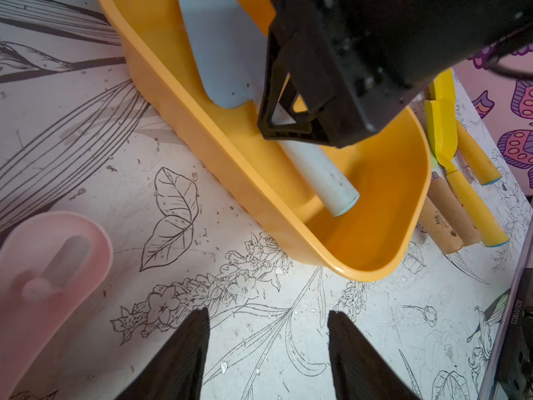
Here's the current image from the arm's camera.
The sideways correction needed to align the end effector with the box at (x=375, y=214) is 9 centimeters to the right.
Getting the fingertips onto the pink dustpan handle requires moving 10 centimeters to the left, 2 centimeters up and 1 centimeter forward.
Along the gripper's pointing direction, the box lies ahead of the fingertips by 10 centimeters.
